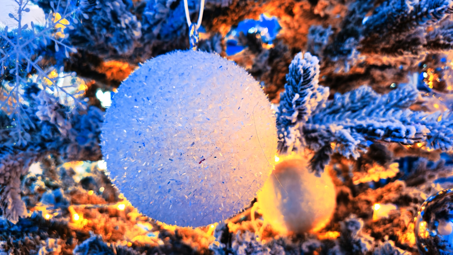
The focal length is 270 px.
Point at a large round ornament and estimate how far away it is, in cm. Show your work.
Position in the image: (190, 138)
Edges: (166, 221), (211, 54)
Size in the image = sqrt((211 - 166)**2 + (221 - 54)**2) = 173 px
Physical size ~ 9.8 cm
Depth = focal length * physical size / size in the image = 270 * 9.8 / 173 = 15.3 cm
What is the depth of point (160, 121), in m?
0.148
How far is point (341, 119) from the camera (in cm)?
21.0
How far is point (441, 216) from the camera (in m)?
0.189
